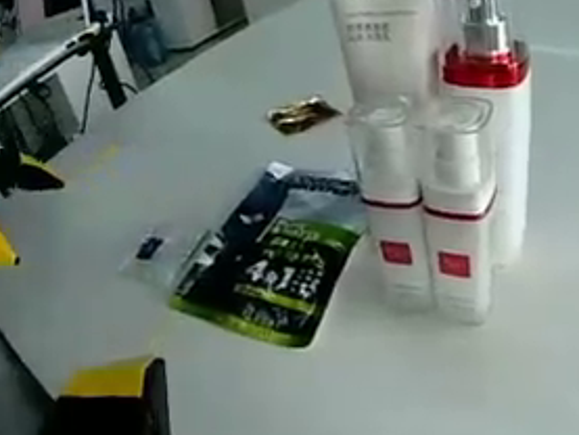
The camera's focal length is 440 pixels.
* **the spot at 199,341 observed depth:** 10 in
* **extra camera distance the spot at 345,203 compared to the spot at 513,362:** 5 in
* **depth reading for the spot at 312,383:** 9 in
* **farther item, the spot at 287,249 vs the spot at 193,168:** the spot at 193,168
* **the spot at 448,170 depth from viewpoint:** 6 in
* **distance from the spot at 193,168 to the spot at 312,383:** 11 in
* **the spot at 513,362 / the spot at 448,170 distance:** 4 in
